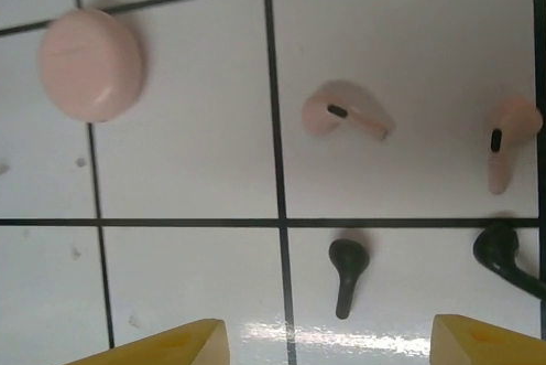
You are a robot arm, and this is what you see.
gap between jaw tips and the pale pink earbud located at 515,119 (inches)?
3.8 inches, roughly.
